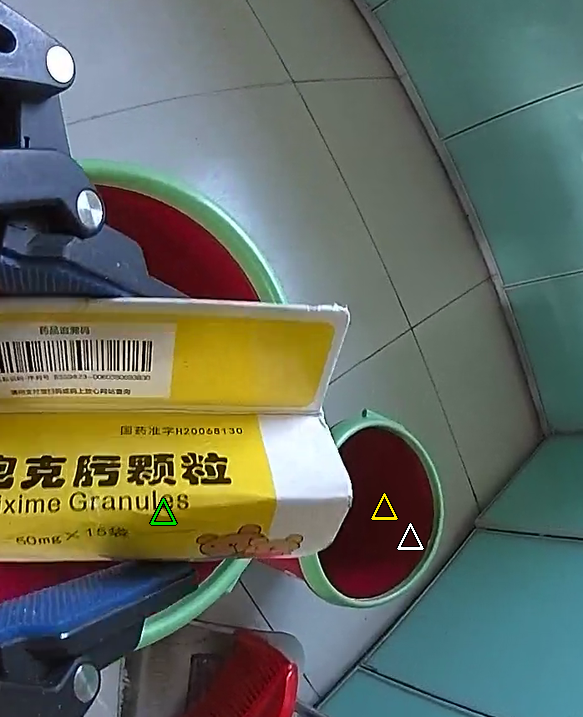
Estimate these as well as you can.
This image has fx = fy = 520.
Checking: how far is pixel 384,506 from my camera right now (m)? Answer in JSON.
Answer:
{"answer_m": 0.732}
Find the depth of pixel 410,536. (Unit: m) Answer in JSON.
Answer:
{"answer_m": 0.685}
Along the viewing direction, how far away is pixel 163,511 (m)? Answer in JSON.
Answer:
{"answer_m": 0.092}
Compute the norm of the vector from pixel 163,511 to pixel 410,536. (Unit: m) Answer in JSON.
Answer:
{"answer_m": 0.662}
